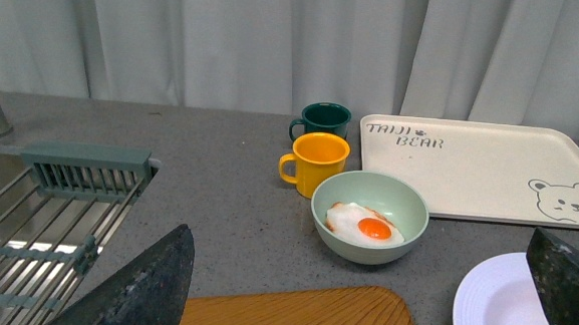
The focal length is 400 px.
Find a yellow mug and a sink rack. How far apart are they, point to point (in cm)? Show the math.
Yellow mug: at (319, 154), depth ≈ 57.5 cm
Sink rack: at (74, 193), depth ≈ 64.2 cm
Gap across the image ≈ 40.0 cm
Depth gap = 64.2 - 57.5 = 6.7 cm
Straight-line distance = √(gap across the image² + depth gap²) = √(40.0² + 6.7²) = 40.6 cm
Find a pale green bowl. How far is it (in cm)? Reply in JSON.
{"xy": [382, 193], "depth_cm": 51.5}
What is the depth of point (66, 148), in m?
0.627
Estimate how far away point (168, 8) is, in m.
0.688
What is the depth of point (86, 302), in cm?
7.0
